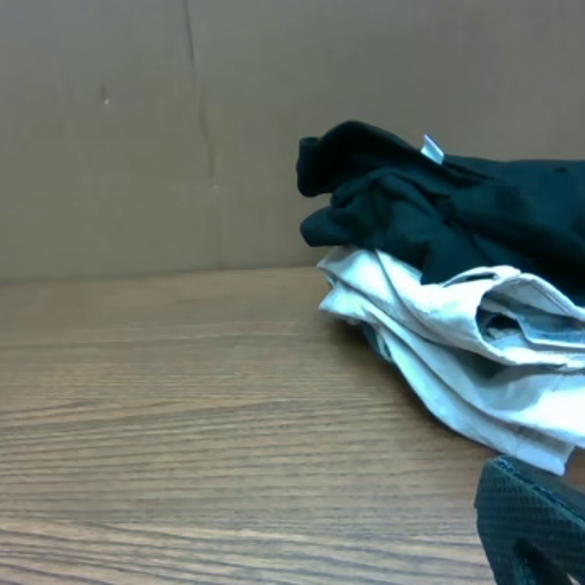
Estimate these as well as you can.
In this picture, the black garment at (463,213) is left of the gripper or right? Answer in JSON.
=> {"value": "right"}
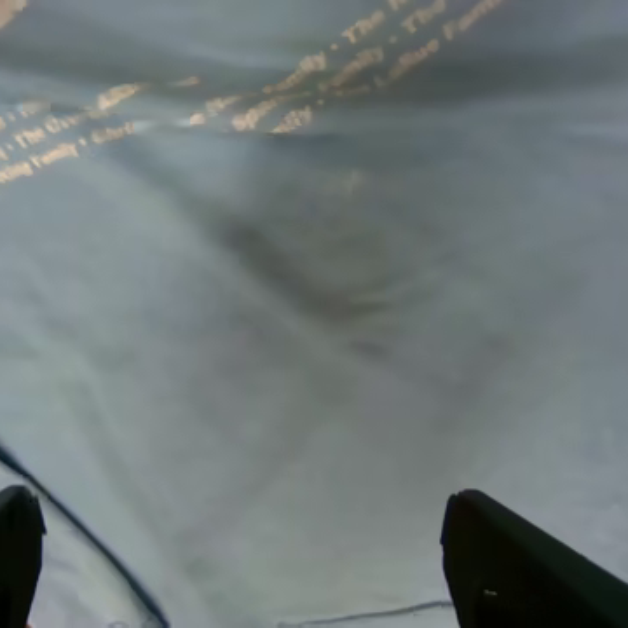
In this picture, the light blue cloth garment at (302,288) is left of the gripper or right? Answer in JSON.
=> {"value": "right"}
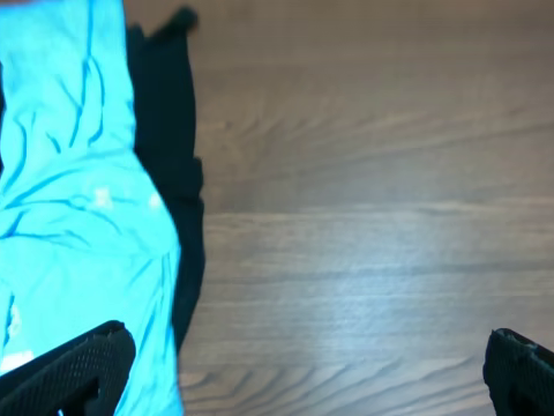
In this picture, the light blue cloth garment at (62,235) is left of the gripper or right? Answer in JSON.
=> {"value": "left"}
